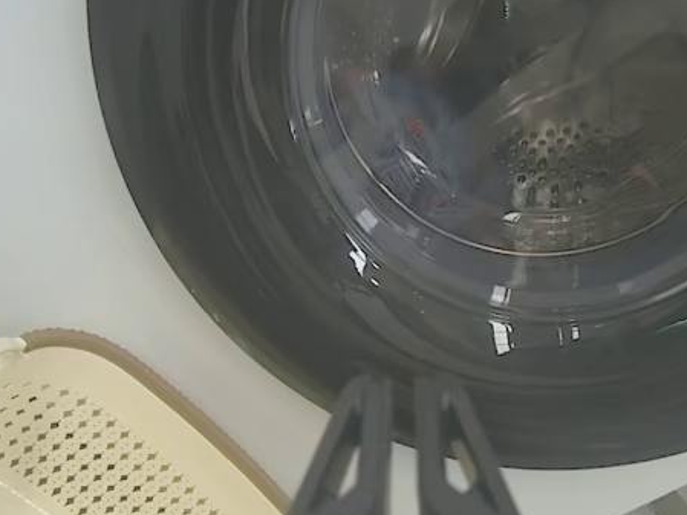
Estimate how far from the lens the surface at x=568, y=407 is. 450 mm
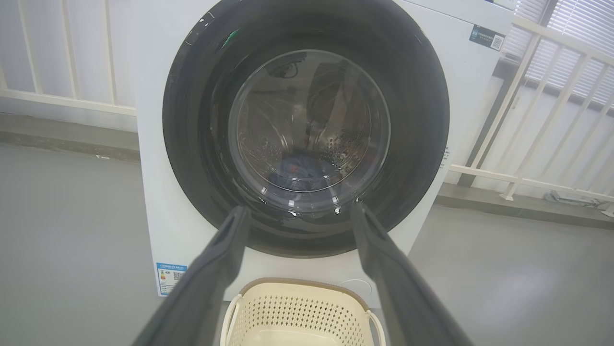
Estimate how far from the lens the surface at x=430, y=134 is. 403 mm
